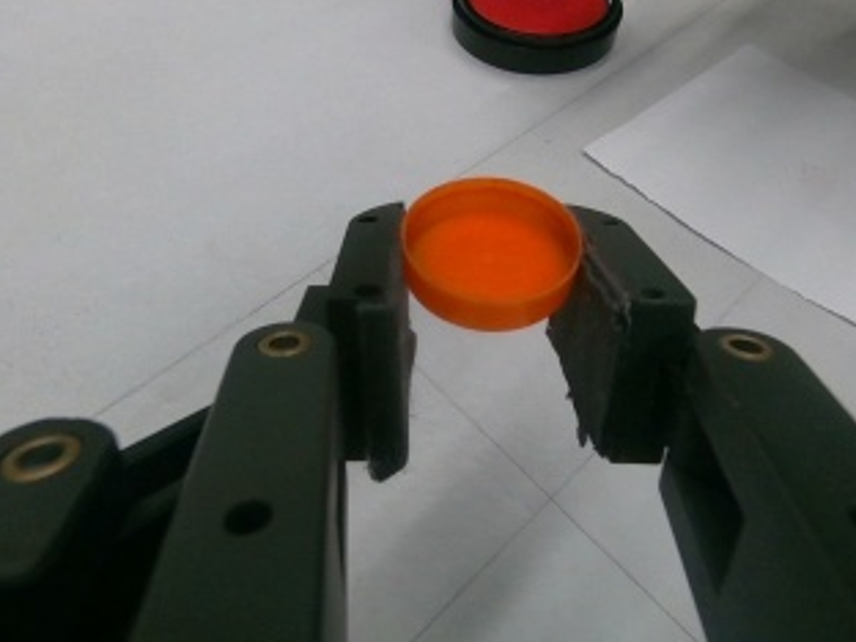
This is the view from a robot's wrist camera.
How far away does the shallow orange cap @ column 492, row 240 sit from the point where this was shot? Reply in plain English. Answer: The distance between the camera and the shallow orange cap @ column 492, row 240 comes out to 3.5 inches.
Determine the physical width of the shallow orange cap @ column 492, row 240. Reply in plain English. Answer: The true width of the shallow orange cap @ column 492, row 240 is 1.0 inches.
